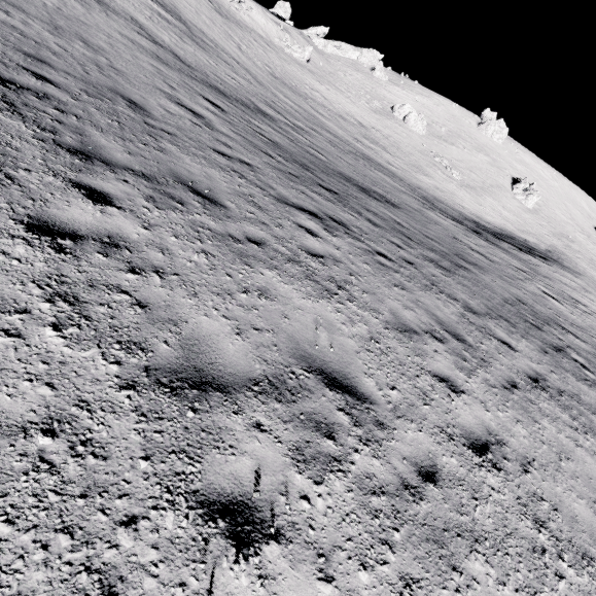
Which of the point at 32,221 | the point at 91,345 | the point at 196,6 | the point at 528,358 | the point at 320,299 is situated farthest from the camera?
the point at 196,6

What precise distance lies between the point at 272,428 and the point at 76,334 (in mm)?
1860

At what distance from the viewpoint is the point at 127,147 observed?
584cm

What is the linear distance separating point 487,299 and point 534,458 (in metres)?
6.64

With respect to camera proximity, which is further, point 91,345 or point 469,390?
point 469,390

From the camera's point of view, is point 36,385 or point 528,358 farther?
point 528,358

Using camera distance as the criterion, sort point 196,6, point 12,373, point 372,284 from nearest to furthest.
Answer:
1. point 12,373
2. point 372,284
3. point 196,6

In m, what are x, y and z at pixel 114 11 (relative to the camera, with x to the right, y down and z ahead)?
(-8.55, -13.36, 15.66)

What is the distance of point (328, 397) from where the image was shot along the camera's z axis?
12.2ft

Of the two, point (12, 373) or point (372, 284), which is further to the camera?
point (372, 284)

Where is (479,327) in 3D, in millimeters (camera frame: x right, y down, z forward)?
(4512, 749, 8125)

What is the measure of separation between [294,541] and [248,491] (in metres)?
0.49

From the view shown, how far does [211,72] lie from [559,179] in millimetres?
91945

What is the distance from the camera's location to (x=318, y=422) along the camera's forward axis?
3.37m

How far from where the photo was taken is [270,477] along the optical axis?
106 inches

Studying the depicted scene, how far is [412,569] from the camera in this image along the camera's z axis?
2743 millimetres

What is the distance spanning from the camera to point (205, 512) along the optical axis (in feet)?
7.49

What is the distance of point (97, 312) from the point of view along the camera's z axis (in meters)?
3.00

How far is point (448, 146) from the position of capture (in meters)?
59.2

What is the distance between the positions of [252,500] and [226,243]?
3565mm

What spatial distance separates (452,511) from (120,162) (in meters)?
6.55

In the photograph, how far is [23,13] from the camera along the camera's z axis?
886 cm

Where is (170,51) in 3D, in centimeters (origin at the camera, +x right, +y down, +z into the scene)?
(-607, -1172, 1593)
